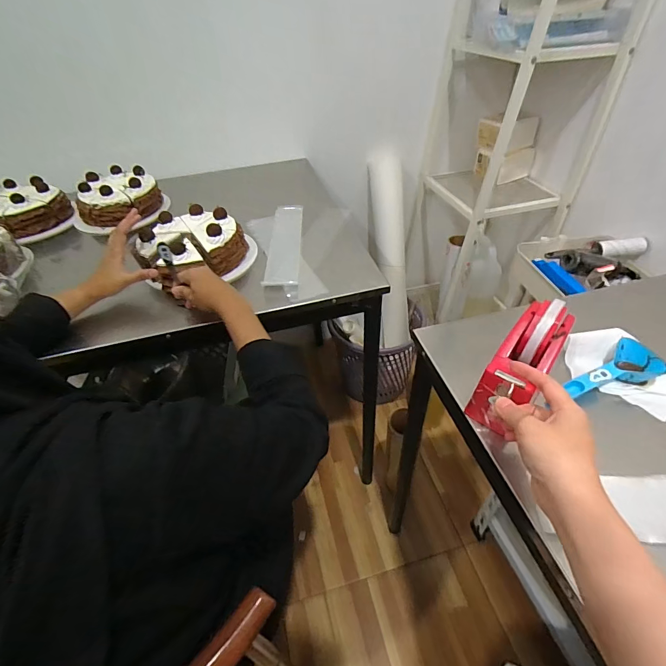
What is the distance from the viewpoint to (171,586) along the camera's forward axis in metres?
0.291

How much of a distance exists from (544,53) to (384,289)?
0.601 metres

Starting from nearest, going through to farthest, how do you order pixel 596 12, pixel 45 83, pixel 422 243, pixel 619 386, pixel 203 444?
pixel 203 444, pixel 619 386, pixel 596 12, pixel 45 83, pixel 422 243

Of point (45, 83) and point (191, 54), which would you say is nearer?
point (45, 83)

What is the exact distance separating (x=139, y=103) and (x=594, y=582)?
4.512 ft

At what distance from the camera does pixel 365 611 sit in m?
0.916

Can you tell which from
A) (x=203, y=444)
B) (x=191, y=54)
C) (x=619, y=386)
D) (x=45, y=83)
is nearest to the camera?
(x=203, y=444)

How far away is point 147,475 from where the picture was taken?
0.257 m

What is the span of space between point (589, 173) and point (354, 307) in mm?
783

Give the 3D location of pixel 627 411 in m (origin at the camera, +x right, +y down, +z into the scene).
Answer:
(0.346, 0.093, 0.440)

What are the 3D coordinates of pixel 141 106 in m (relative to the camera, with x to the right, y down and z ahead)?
(-0.551, -0.651, 1.077)

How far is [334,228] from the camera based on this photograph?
0.785m

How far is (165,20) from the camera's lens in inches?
41.23

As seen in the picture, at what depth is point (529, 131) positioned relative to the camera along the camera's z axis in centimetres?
108.2

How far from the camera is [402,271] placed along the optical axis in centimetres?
121.9

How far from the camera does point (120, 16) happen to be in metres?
0.980

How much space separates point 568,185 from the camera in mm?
1009

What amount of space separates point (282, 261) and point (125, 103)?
2.637 feet

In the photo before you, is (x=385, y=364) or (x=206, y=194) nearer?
(x=206, y=194)

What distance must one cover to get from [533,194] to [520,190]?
0.041 metres

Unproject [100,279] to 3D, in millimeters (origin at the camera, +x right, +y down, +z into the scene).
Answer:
(-367, -84, 591)

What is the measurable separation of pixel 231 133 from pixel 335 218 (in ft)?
2.379
